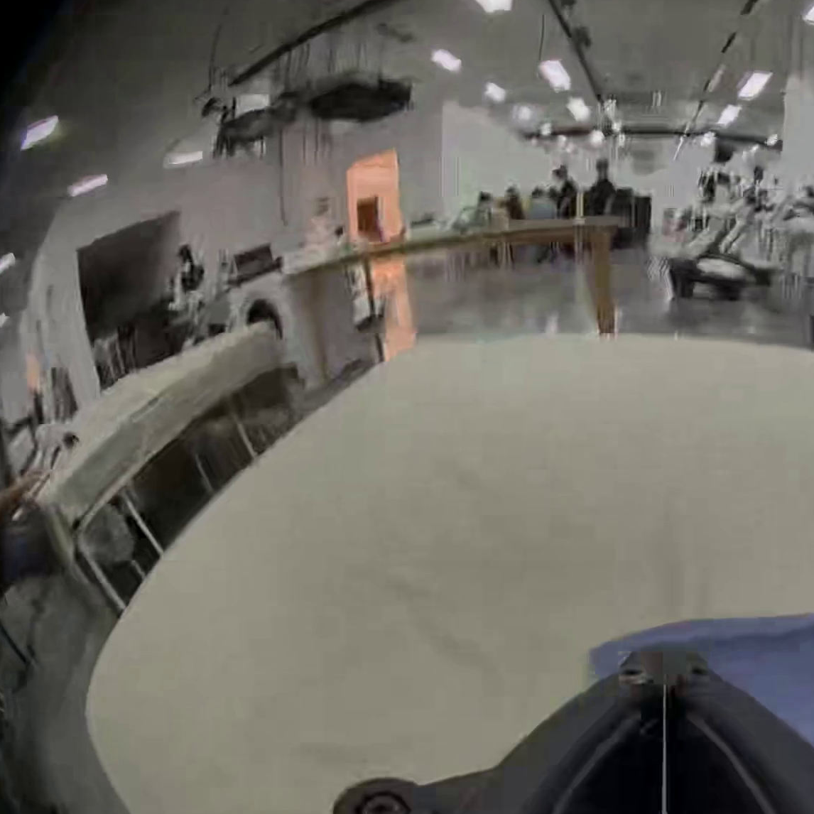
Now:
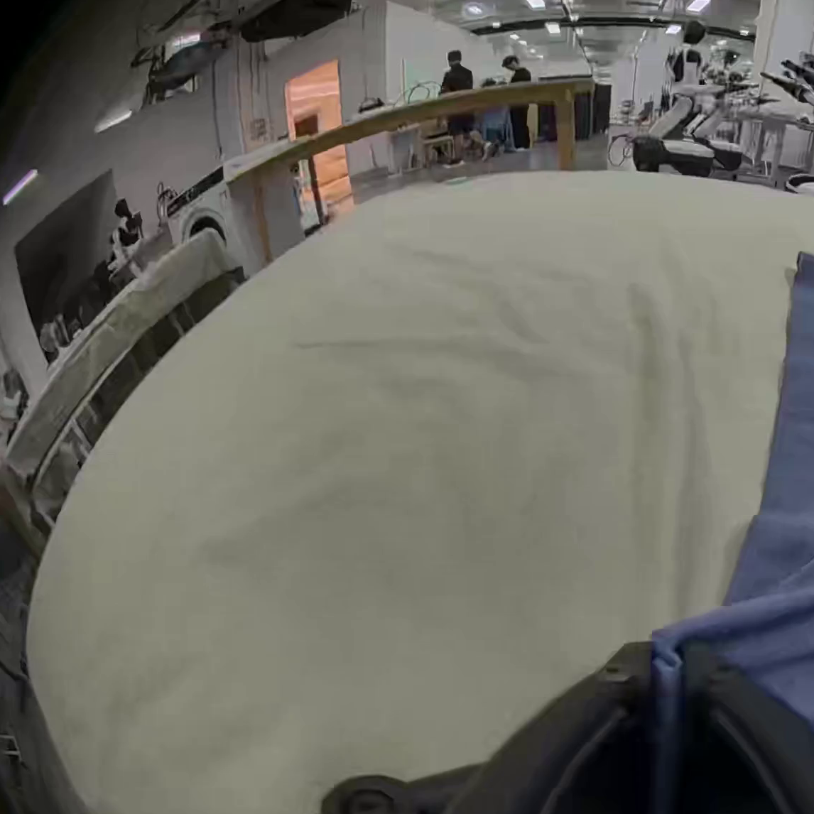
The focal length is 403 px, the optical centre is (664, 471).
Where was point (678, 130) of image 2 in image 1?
[712, 248]
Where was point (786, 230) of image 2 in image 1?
[794, 434]
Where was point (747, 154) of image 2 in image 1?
[778, 267]
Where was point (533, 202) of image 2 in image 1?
[564, 394]
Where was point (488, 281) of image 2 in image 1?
[521, 534]
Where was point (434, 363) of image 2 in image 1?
[483, 639]
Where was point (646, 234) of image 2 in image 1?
[661, 463]
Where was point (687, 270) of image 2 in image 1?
[690, 528]
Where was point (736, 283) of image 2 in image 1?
[731, 544]
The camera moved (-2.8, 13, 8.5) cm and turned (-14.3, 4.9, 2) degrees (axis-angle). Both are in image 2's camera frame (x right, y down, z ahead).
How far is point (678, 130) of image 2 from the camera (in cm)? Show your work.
Match in image 1: (712, 248)
Lens distortion: too large to triangulate
Depth ≈ 268.5 cm
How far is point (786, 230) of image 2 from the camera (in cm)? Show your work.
Match in image 1: (794, 434)
Lens distortion: too large to triangulate
Depth ≈ 48.2 cm
